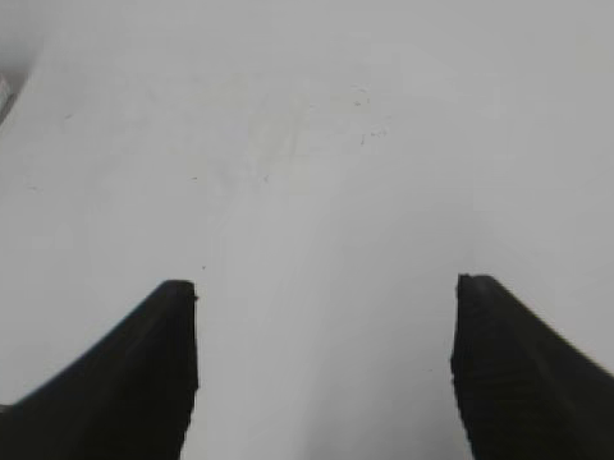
The z-distance from the camera to the spot at (521, 357) is 0.09 m.
From the camera's viewpoint, the farther of the spot at (65, 198) and the spot at (179, 76) is the spot at (179, 76).
Measured from the camera, the closer of the spot at (499, 165) and the spot at (435, 309) is the spot at (435, 309).
